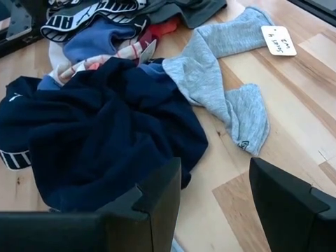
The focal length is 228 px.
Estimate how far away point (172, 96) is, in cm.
23.9
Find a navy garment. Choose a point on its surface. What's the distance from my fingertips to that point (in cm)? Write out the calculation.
Where the fingertips would meet: at (217, 167), depth ~ 11.0 cm
Navy garment: at (96, 133), depth ~ 19.9 cm
Ahead = object depth - fingertip depth = 19.9 - 11.0 = 8.9 cm
Right of the fingertips ~ -9.8 cm
Down from the fingertips ~ -1.4 cm
Total distance = sqrt(ahead**2 + right**2 + down**2) = sqrt(8.9**2 + (-9.8)**2 + (-1.4)**2) = 13.3 cm
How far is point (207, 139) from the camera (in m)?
0.231
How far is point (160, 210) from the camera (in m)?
0.065
